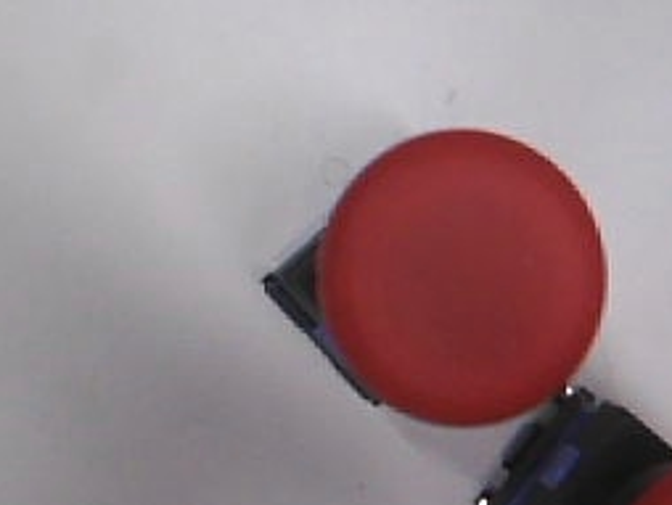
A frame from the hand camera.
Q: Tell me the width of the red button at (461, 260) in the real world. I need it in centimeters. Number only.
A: 3.8
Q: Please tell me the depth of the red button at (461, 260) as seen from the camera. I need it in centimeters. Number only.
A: 17.0
